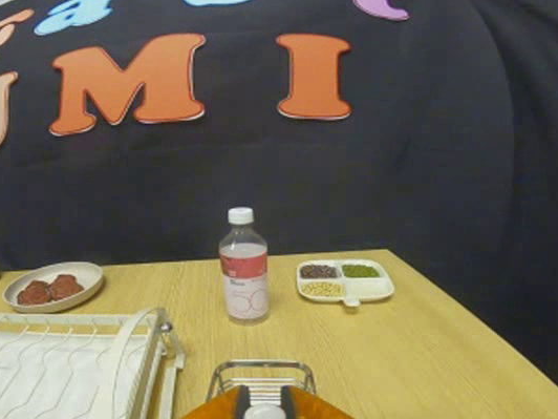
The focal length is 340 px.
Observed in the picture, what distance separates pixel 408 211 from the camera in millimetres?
751

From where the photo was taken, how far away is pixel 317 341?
38.2 centimetres

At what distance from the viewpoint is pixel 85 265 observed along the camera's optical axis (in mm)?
571

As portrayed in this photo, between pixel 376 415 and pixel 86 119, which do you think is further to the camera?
pixel 86 119

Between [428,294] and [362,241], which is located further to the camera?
[362,241]

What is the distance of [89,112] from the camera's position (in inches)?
24.31

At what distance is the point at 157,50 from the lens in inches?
24.07

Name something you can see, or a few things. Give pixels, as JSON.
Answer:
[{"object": "capped water bottle", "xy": [243, 268]}, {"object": "white wire dish rack", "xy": [25, 383]}, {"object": "small wire basket", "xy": [261, 371]}]

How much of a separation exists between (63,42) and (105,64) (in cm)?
14.3

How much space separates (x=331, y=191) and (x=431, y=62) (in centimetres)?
45.2

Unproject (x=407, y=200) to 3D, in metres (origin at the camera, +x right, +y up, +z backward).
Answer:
(0.290, 0.034, -0.745)

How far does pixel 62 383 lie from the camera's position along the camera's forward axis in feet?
0.88

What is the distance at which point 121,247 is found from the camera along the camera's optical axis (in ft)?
2.22

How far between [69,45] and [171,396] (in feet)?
2.58

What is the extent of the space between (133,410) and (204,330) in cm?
20.1

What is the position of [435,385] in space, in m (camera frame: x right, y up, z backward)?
(0.169, -0.199, -0.285)

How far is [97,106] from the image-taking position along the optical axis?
61.7 centimetres

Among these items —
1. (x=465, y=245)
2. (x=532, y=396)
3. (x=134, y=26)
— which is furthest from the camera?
(x=465, y=245)
